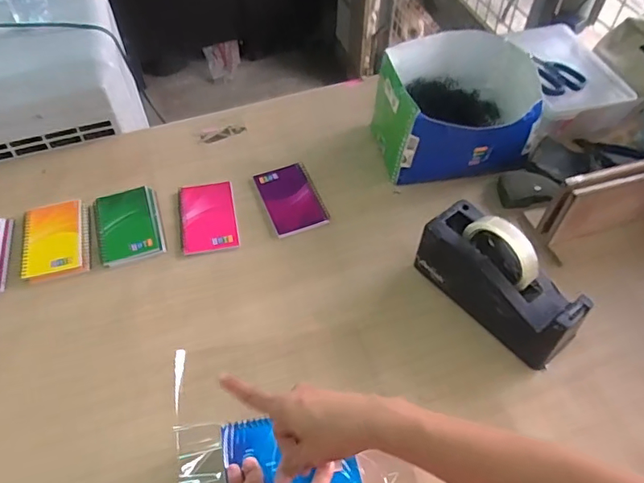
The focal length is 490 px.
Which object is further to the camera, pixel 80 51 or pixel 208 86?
pixel 208 86

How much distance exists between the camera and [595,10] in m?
1.169

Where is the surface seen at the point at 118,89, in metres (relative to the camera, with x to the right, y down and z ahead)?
(-0.362, -0.270, 0.856)

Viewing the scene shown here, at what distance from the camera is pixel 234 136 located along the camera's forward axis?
0.890 meters

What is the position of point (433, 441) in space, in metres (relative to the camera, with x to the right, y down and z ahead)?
(0.085, 0.153, 0.386)

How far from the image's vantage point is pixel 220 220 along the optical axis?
2.502 ft

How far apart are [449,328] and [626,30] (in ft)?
2.520

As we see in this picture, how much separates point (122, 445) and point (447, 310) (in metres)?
0.430

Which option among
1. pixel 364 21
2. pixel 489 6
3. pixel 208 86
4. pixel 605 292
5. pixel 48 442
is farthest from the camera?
pixel 208 86

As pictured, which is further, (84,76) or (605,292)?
(84,76)

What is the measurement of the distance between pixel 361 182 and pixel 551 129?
347 mm

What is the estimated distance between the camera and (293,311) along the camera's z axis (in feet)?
2.143

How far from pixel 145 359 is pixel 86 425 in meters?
0.098

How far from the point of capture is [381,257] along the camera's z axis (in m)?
0.713

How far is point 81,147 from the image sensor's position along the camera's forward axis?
887 millimetres

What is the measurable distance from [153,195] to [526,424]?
0.622 m

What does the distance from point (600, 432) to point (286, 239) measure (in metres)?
0.457

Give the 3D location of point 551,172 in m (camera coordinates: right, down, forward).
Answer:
(0.371, -0.112, 0.834)

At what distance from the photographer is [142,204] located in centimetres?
75.4

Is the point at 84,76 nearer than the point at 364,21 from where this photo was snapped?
Yes

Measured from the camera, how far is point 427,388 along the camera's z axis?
1.961 ft

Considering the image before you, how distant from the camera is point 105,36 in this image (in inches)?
34.24

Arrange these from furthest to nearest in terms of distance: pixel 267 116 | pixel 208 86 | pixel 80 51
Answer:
pixel 208 86 > pixel 267 116 > pixel 80 51
